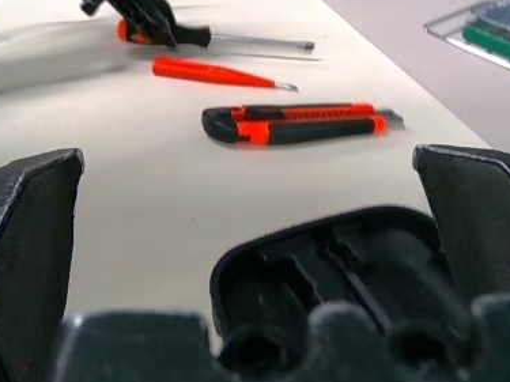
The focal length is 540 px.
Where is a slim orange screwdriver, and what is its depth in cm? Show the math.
Location: (167, 67)
Edge pixels: (154, 65), (294, 86)
Apparent span = sqrt((294 - 154)**2 + (86 - 65)**2) = 142 px
Actual span ~ 11.7 cm
Distance = focal length * actual span / apparent span = 540 * 11.7 / 142 = 44.5 cm
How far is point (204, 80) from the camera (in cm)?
44.3
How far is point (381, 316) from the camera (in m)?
0.24
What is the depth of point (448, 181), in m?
0.09
